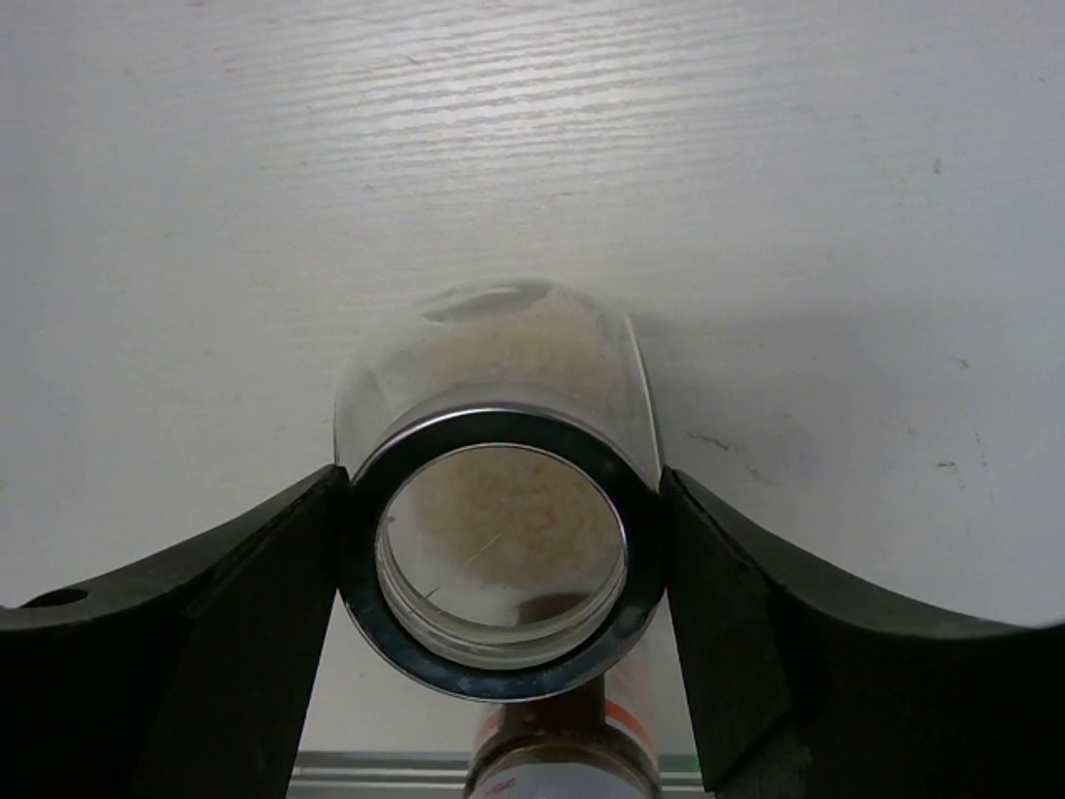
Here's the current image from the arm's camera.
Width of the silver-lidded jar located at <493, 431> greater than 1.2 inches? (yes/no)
Yes.
